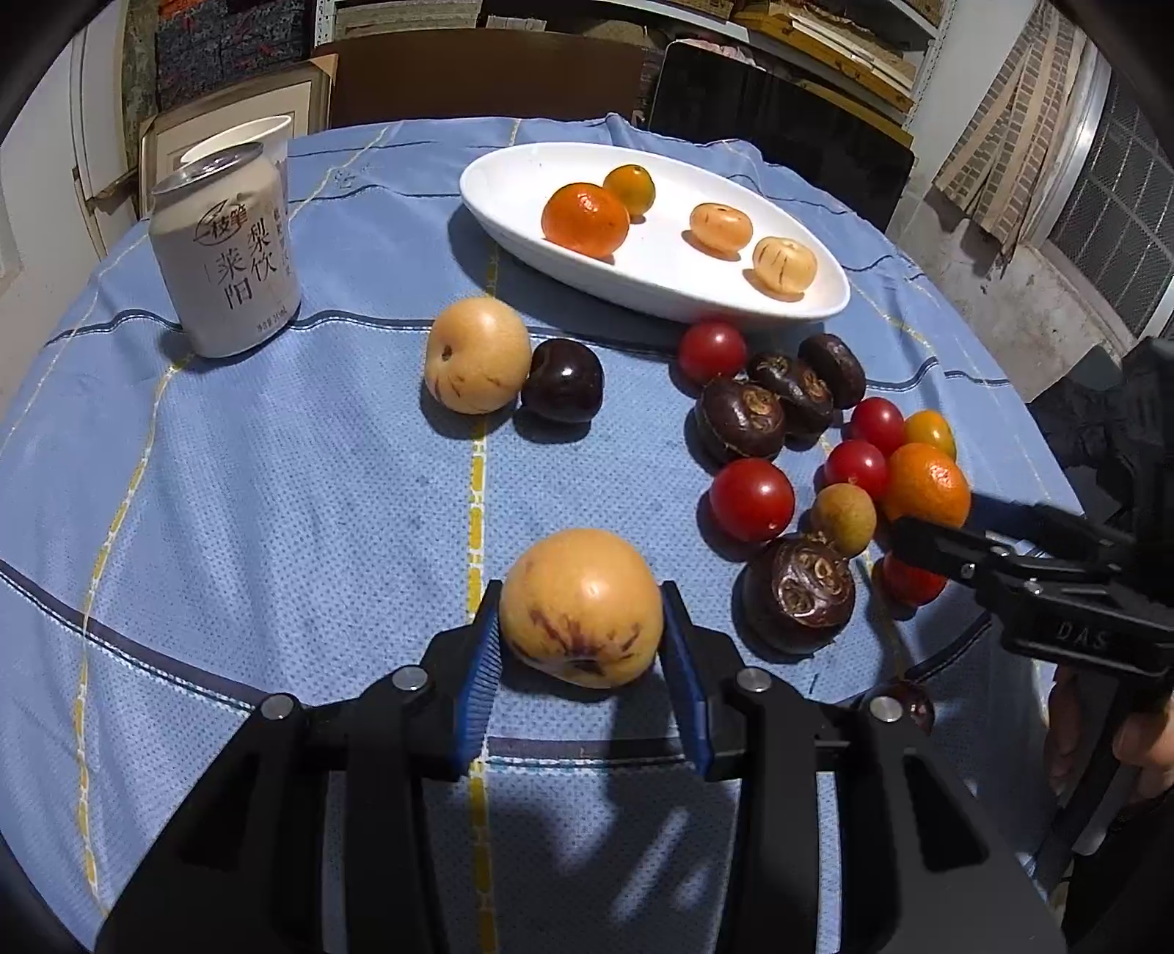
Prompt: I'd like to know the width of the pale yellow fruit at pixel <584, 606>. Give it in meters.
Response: 0.038 meters wide.

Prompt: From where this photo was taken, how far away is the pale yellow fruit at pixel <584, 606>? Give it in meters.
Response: Roughly 0.094 meters.

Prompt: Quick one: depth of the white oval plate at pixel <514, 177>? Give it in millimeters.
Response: The white oval plate at pixel <514, 177> sits about 264 millimeters away.

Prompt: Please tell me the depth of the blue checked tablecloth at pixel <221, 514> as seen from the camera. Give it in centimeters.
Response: That's 12.0 centimeters.

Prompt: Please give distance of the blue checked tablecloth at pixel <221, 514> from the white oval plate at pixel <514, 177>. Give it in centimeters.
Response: About 28.1 centimeters, straight-line.

